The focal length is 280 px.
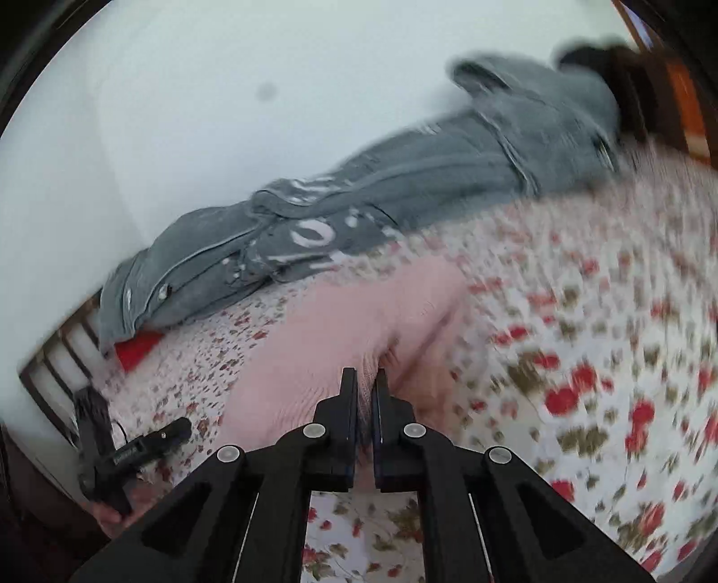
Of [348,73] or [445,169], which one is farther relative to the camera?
[348,73]

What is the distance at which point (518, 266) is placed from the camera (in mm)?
291

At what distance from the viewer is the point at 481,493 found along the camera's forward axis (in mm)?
60

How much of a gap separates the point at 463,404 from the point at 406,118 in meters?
0.85

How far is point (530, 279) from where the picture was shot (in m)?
0.26

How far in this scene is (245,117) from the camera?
757mm

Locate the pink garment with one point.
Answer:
(350, 314)

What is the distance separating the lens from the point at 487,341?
0.20 m

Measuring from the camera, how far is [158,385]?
18.97 inches

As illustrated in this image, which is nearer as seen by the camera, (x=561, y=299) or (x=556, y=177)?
(x=561, y=299)

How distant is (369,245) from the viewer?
1.884ft

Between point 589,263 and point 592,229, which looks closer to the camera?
point 589,263

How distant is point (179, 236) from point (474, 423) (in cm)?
88.6

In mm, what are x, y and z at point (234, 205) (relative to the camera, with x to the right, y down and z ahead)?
(-395, -306, 742)

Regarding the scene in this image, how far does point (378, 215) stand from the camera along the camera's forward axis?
1.794ft

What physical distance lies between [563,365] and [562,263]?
6.32 inches

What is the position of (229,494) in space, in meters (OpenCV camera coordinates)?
(-0.034, 0.048, 0.052)

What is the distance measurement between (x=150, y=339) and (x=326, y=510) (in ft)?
3.47
